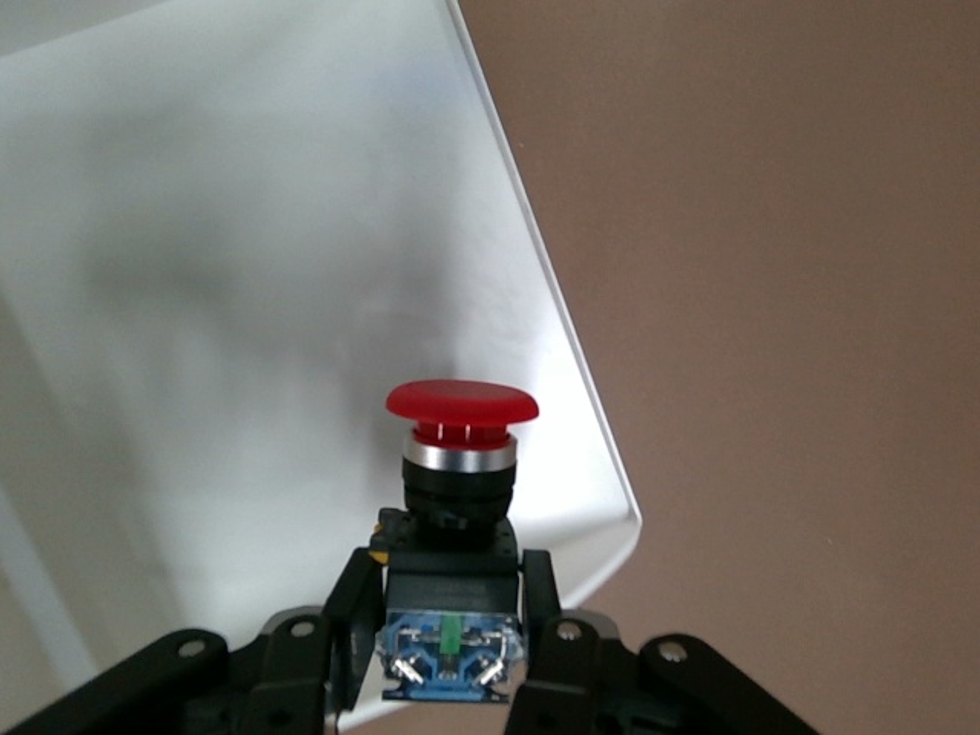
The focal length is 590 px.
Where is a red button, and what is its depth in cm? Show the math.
Position in the image: (461, 414)
Opposite edges: (390, 411), (534, 417)
Size in pixels = √((534 - 390)² + (417 - 411)²) = 144 px
Physical size ≈ 3.6 cm
Depth = focal length × physical size / size in pixels = 590 × 3.6 / 144 = 14.8 cm
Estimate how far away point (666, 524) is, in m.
0.40
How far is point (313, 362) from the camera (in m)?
0.23
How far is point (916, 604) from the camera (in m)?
0.41
